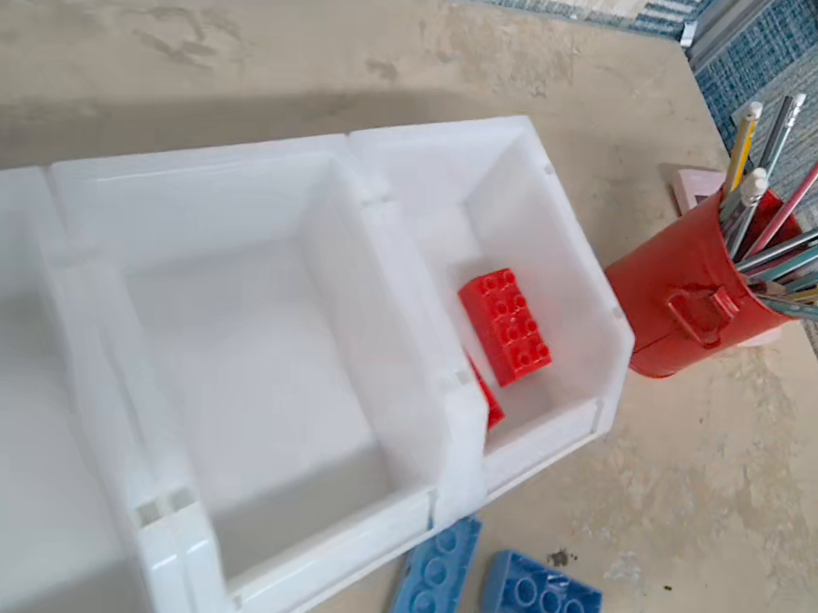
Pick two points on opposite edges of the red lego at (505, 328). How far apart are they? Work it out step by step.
Real size ≈ 6.3 cm
Edges: (481, 276), (528, 375)
Apparent size = √((528 − 481)² + (375 − 276)²) = 110 px
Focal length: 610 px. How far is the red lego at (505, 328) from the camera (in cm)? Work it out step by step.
Depth = focal length × real size / apparent size = 610 × 6.3 / 110 = 34.9 cm
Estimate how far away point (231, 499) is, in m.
0.283
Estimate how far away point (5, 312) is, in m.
0.263
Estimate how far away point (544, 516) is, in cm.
37.0
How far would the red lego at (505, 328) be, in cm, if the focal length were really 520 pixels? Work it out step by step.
Depth = focal length × real size / apparent size = 520 × 6.3 / 110 = 29.8 cm
